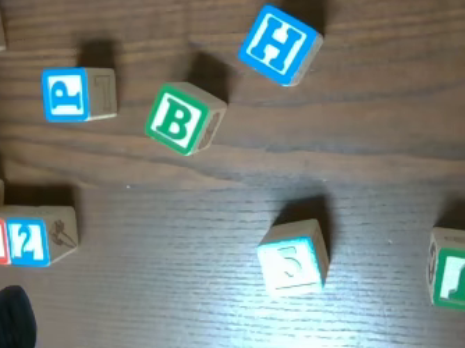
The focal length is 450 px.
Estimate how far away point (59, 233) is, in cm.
28.9
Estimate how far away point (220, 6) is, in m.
0.255
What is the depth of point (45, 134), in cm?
29.9
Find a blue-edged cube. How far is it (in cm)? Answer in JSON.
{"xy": [280, 46], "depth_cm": 21.9}
